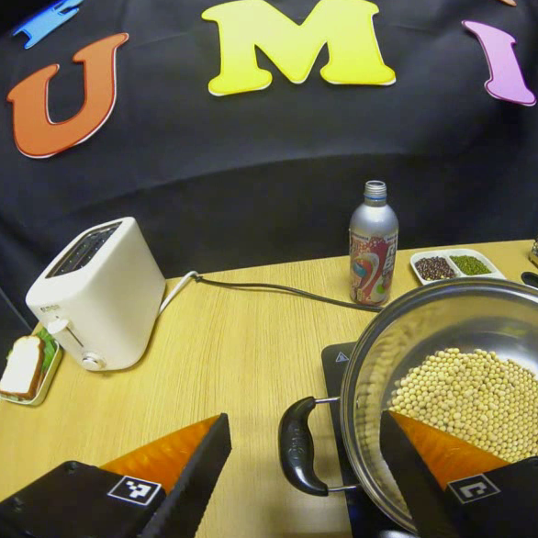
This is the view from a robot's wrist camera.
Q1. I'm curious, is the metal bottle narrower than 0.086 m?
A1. Yes.

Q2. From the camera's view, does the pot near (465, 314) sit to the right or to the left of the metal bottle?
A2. Right.

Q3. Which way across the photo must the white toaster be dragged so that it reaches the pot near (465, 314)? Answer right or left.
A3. Right.

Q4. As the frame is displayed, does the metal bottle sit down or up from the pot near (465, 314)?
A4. Up.

